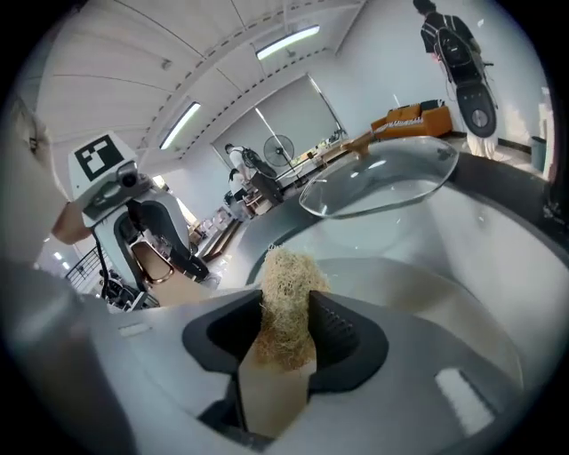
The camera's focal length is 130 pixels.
So how far away from us is pixel (263, 308) in this picture?
=> The camera is 0.09 m from pixel (263, 308).
depth from camera for pixel (250, 139)
=> Looks like 3.35 m.
I'm trying to tell which is farther from the camera, pixel (340, 152) or pixel (249, 136).
=> Pixel (249, 136), it's more distant.
Give the 3D distance separating pixel (340, 152) and pixel (263, 308).
=> approx 3.51 m
